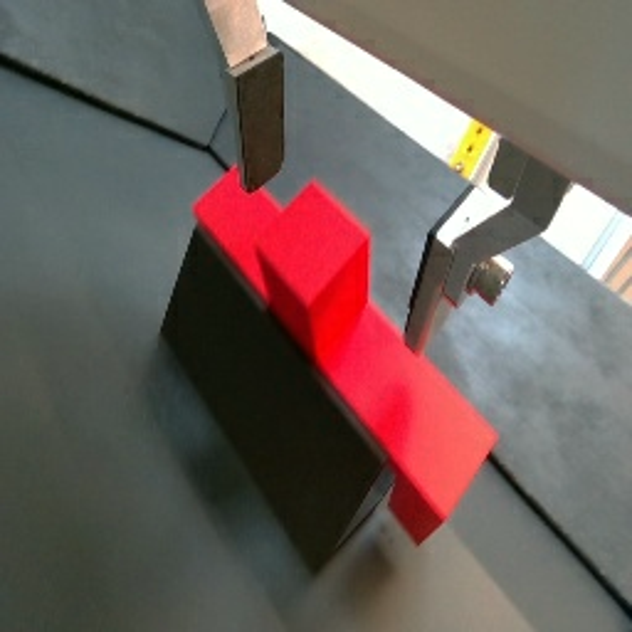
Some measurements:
What is the true 3D distance from point x=23, y=260 to point x=159, y=107? In cm, please. No need to be exact. Leave out the unit. 31
Figure out whether point x=104, y=77 or point x=90, y=287 is nearer the camera. point x=90, y=287
If I'm looking through this camera, how far away is point x=413, y=603? In cm, please. No need to be exact. Leave out the unit. 17
Could you work out the distance between point x=322, y=169 and point x=104, y=77? In cm, please. No need to be exact. Leave out the unit. 25
